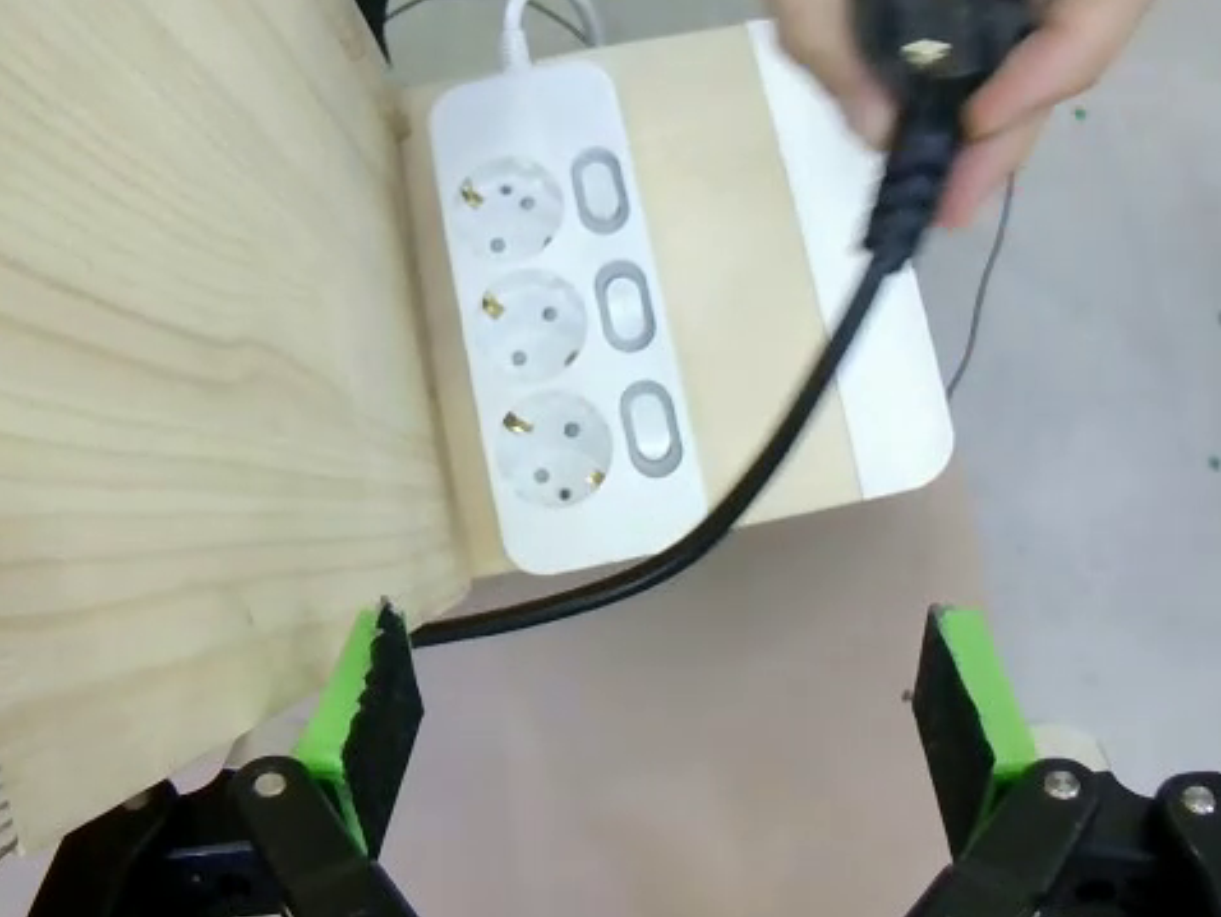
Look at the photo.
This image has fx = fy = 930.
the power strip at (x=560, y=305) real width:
6.7 centimeters
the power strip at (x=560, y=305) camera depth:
30.5 centimeters
